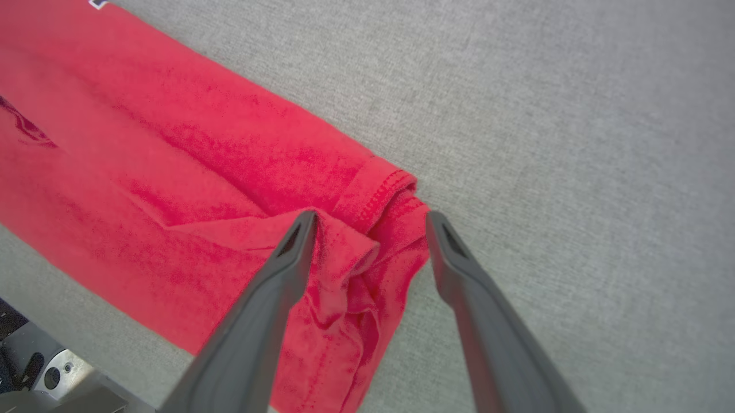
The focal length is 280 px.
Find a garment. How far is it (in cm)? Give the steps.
Position in the image: (167, 165)
Endpoints: (117, 307), (254, 84)
Apparent span = √((254 - 117)² + (307 - 84)²) = 262 px
Actual span ≈ 14.0 cm
Depth = focal length · actual span / apparent span = 280 · 14.0 / 262 = 15.0 cm
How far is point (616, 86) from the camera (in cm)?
15.4
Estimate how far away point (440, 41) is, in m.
0.158
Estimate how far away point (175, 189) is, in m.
0.142
